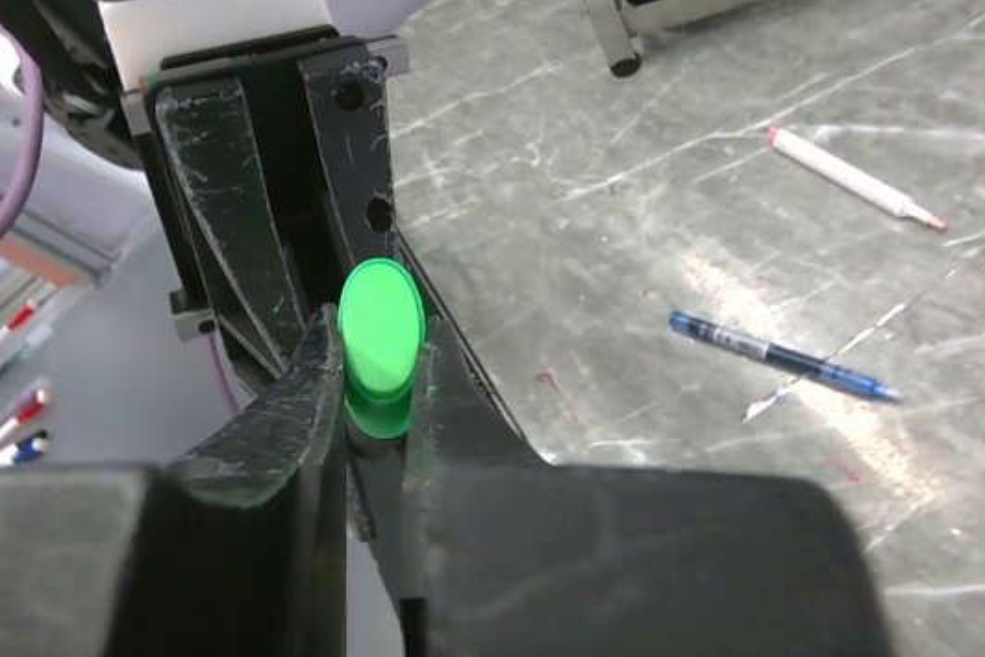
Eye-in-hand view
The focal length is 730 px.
Prompt: When rendering a z-buffer whose values increase with distance from the camera, which has the smaller value, the blue ballpoint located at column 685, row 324 or the green cap located at column 382, row 309?
Response: the green cap

Prompt: Suppose a robot labels objects in order along a horizontal pass, and the blue ballpoint gets a later label than the green cap located at column 382, row 309. Did it start at the right or left?
Response: left

Prompt: If you cut the picture in two and binned the half without the blue ballpoint, which half, right or left, did you bin?
Response: left

Prompt: If the blue ballpoint gets picked up only if it is not farther from the camera than the green cap located at column 382, row 309, does the blue ballpoint get picked up?
Response: no

